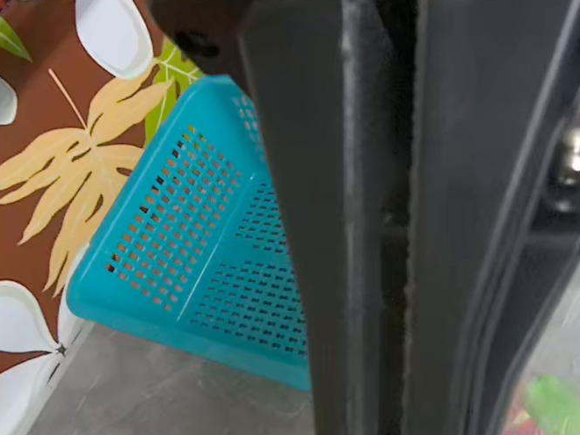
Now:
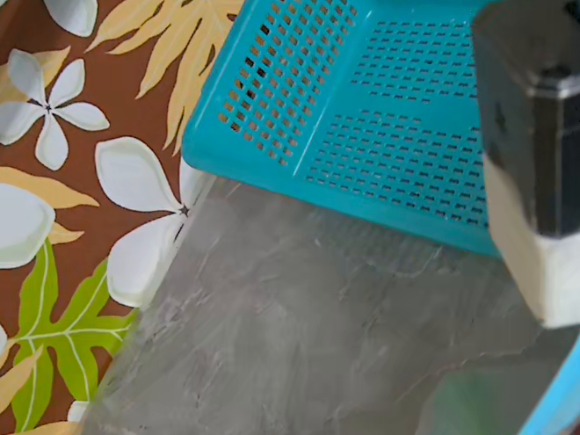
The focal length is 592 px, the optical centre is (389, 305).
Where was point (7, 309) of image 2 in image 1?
out of view
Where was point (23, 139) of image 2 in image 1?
out of view
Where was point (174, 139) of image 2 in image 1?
[55, 281]
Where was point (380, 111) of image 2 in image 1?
[261, 263]
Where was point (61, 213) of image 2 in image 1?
out of view
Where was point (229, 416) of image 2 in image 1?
out of view
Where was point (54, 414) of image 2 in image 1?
out of view
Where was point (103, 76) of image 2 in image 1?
out of view
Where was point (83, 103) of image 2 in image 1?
out of view
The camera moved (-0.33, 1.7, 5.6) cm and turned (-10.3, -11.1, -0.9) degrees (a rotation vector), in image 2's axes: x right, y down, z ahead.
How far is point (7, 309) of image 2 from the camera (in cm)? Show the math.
Same point in image 1: out of view, so can't triangulate
Estimated depth ≈ 56.4 cm
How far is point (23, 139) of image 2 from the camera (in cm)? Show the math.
Same point in image 1: out of view, so can't triangulate
Estimated depth ≈ 52.7 cm
